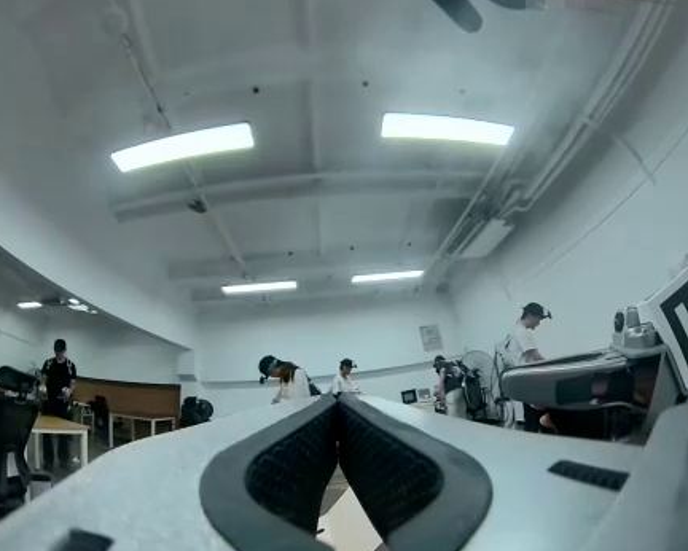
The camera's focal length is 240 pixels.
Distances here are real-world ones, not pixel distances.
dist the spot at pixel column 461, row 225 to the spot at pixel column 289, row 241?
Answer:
2.68 m
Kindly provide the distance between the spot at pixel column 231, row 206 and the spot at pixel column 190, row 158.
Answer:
0.76 m
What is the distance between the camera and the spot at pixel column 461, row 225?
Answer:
3.37 m
